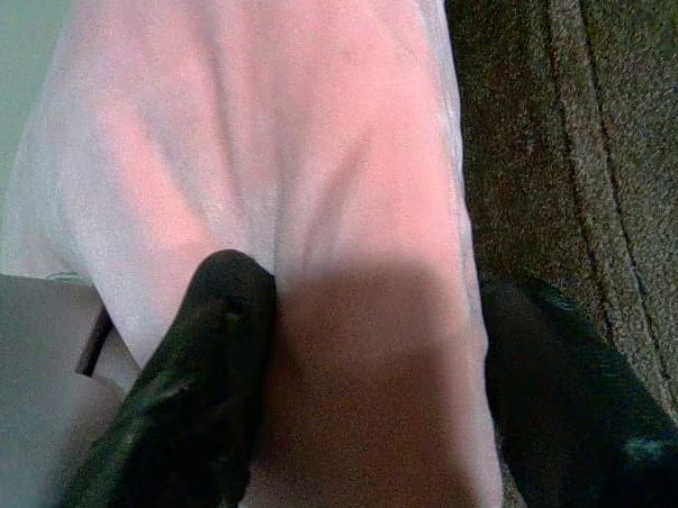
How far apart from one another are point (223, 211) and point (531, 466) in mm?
76

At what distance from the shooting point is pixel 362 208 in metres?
0.076

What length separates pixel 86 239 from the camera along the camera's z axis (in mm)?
114

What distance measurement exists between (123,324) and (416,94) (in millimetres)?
80

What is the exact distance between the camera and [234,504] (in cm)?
7.0

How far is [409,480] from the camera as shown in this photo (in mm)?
69

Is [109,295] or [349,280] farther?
[109,295]

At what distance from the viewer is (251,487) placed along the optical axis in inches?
3.20

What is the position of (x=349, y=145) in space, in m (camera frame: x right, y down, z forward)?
(0.002, -0.019, 0.079)

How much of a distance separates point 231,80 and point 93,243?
0.052 metres

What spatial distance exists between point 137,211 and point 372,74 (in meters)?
0.063

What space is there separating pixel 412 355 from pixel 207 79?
0.260 feet

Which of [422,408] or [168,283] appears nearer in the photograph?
[422,408]

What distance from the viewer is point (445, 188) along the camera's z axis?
74 millimetres

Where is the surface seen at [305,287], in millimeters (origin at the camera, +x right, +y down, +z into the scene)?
(-6, 6, 82)

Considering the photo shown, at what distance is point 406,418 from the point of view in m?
0.071

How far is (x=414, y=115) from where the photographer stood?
3.05 inches

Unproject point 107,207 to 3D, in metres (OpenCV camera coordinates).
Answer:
(-0.056, -0.011, 0.111)

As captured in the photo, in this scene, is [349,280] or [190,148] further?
[190,148]

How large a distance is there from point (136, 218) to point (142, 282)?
0.61 inches

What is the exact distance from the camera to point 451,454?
6.8 cm
